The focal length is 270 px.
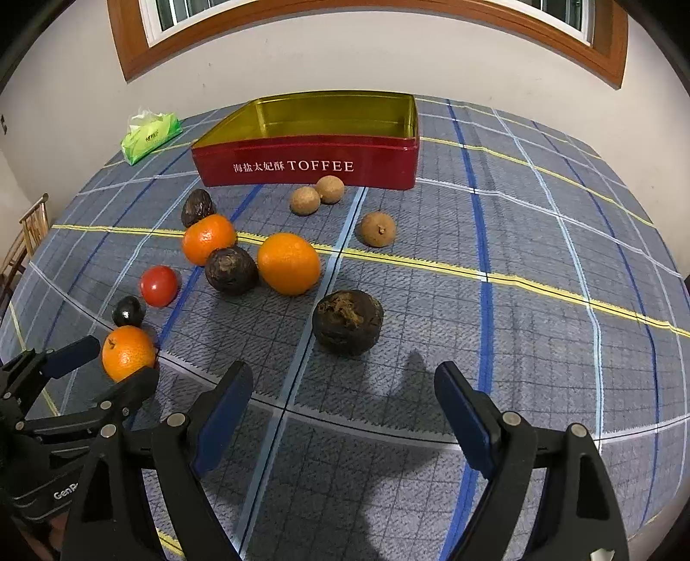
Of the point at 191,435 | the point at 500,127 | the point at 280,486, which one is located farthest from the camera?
the point at 500,127

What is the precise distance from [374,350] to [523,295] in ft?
0.374

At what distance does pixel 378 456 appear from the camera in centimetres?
11.3

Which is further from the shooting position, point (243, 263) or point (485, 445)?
point (243, 263)

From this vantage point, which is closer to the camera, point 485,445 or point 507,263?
point 485,445

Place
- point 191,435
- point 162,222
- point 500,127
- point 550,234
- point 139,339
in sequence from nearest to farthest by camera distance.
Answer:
1. point 191,435
2. point 139,339
3. point 550,234
4. point 162,222
5. point 500,127

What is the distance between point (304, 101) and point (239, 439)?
398 mm

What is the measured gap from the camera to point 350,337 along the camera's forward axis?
0.420 ft

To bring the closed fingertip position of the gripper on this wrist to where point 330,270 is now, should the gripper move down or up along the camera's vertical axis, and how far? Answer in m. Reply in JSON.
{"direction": "up", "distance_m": 0.051}

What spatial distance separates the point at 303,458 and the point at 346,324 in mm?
73

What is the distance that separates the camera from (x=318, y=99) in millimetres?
301

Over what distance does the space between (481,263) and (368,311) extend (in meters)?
0.102

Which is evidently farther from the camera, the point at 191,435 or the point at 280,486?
the point at 280,486

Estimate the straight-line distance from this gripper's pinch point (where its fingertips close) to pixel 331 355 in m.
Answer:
0.017

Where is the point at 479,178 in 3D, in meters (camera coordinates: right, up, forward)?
(0.145, 0.121, 0.236)

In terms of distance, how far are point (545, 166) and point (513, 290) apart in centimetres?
27.1

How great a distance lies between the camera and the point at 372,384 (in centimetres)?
13.4

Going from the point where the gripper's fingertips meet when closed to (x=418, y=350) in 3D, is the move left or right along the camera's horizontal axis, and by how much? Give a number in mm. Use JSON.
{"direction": "right", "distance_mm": 41}

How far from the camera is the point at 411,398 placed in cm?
12.9

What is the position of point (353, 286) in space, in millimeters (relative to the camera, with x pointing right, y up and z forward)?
(7, 4, 169)

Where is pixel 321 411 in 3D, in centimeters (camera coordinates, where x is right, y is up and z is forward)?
(-1.1, -6.1, 12.8)

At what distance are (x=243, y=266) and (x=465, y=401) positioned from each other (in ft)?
0.481

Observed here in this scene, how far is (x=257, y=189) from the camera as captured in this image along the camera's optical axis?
0.782ft

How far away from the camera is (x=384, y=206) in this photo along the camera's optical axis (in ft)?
0.692

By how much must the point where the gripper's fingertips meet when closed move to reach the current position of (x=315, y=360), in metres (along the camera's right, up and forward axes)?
(-0.016, -0.001, 0.014)

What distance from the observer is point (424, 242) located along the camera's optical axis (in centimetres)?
18.7

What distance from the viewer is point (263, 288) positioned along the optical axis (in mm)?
173
